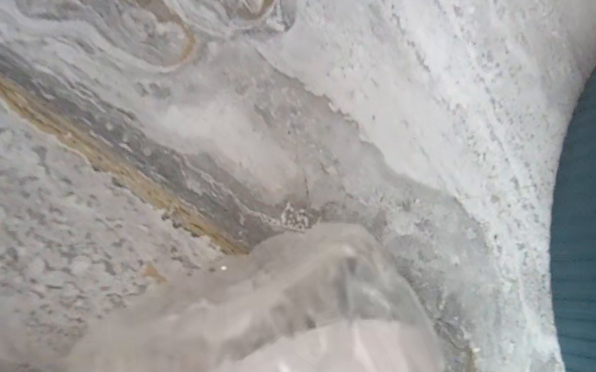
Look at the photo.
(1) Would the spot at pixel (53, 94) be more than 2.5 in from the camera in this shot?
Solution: Yes.
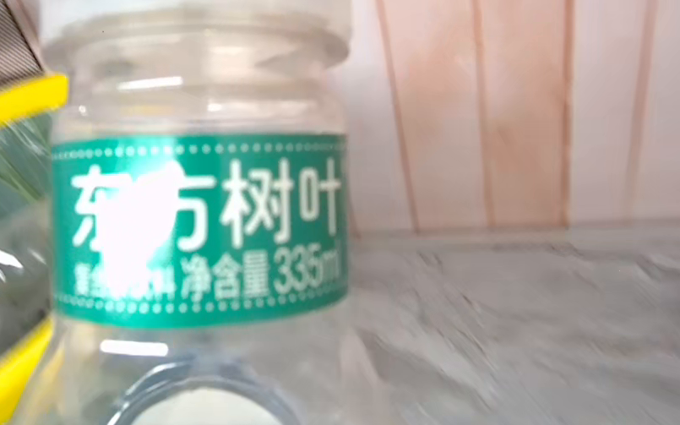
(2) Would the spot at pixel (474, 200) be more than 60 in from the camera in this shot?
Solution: No.
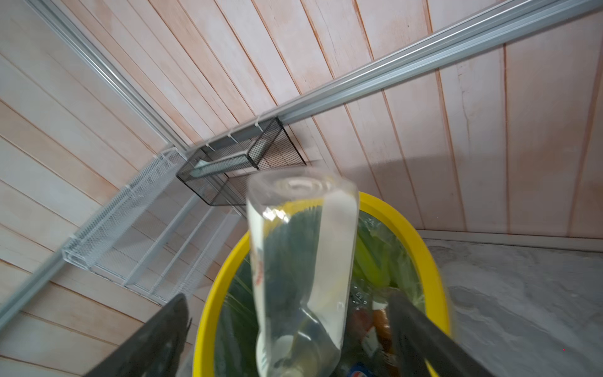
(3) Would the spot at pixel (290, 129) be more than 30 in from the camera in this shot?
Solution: No.
